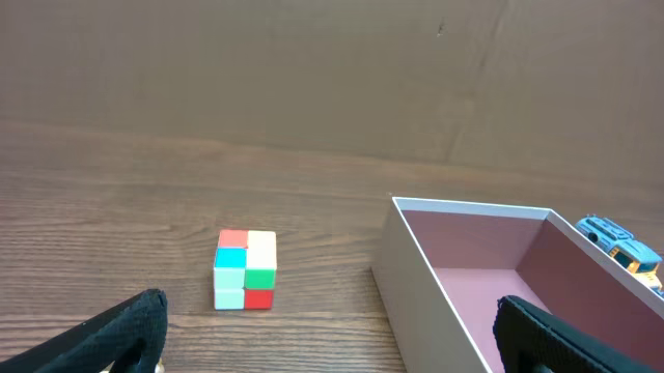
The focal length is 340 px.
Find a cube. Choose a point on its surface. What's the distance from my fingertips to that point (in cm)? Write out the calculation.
Where the fingertips would meet: pixel (330, 306), depth ≈ 9.5 cm
Cube: pixel (245, 257), depth ≈ 27.9 cm
Forward = object depth - fingertip depth = 27.9 - 9.5 = 18.4 cm
Right of the fingertips ≈ -7.2 cm
Down from the fingertips ≈ 2.4 cm
Distance = √(forward² + right² + down²) = √(18.4² + (-7.2)² + 2.4²) = 19.9 cm
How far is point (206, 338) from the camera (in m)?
0.265
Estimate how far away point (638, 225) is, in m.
0.593
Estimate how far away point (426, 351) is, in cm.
23.6
